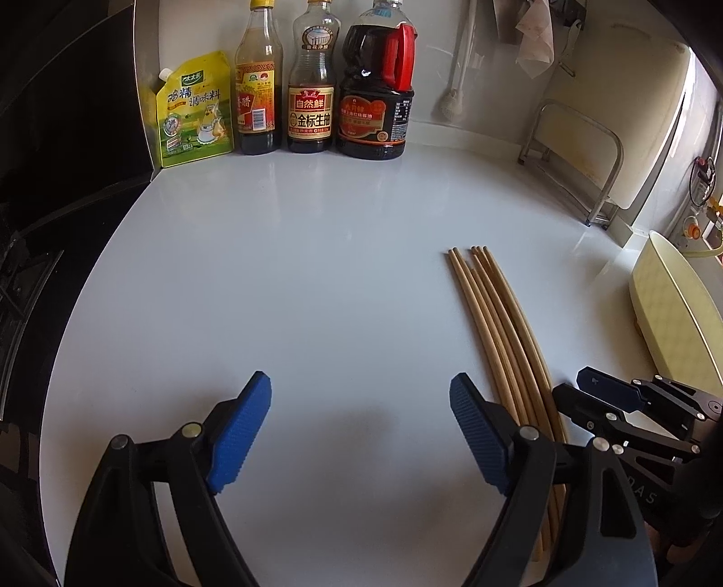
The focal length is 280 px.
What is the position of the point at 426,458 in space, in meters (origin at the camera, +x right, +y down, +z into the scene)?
(0.035, 0.081, 0.125)

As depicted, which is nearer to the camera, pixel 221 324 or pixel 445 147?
pixel 221 324

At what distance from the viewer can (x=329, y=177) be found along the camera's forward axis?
0.30 m

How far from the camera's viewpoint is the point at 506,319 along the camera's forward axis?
0.18 m

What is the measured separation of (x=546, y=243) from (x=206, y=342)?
352mm

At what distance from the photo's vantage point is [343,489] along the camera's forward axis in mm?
113

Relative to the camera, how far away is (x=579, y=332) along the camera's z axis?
0.619 feet

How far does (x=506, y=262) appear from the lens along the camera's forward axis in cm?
23.4

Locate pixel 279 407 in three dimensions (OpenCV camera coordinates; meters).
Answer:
(-0.043, 0.056, 0.136)

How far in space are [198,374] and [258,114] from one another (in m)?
0.33

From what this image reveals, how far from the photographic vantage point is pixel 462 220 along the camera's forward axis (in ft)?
0.88

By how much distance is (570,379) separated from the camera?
15.9cm

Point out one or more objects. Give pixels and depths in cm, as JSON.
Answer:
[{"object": "yellow seasoning pouch", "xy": [194, 113], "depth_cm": 28.4}, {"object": "chopsticks", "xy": [497, 325], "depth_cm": 18.1}]

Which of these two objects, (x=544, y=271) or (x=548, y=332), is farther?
(x=544, y=271)

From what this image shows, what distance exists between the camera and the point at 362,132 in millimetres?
312

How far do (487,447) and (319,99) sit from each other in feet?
1.26

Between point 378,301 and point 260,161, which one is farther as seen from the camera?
point 260,161

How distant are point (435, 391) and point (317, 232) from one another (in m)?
0.16
